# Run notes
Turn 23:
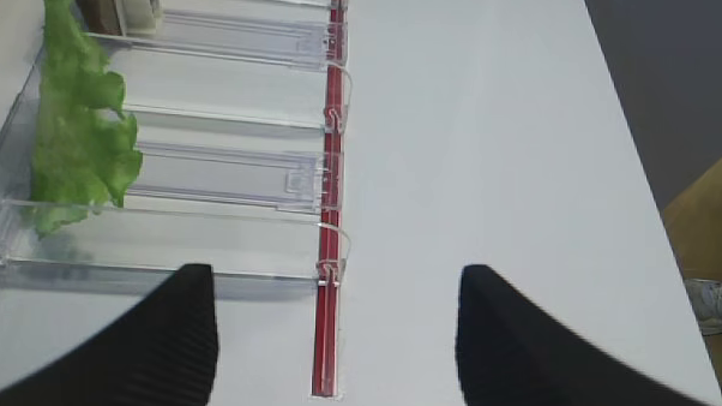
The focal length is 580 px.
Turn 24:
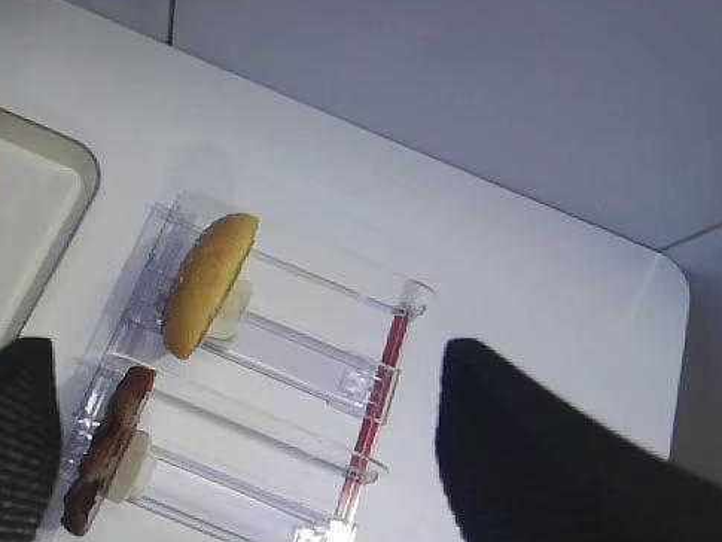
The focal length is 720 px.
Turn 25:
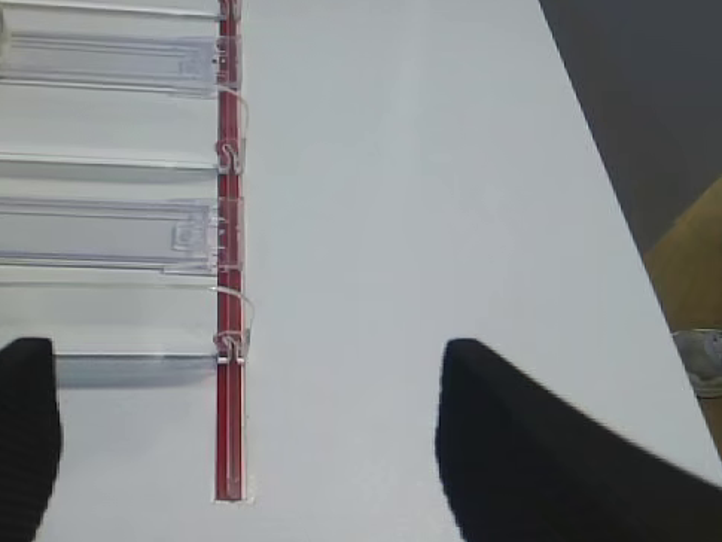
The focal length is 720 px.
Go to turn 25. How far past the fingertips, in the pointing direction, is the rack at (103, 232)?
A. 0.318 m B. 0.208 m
B

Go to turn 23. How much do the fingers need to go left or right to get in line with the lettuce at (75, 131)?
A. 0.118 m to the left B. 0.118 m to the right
A

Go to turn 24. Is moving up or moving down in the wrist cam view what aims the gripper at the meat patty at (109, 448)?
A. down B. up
A

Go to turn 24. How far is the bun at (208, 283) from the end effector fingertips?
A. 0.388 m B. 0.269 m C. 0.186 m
B

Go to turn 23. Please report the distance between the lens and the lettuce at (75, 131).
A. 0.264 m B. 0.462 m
A

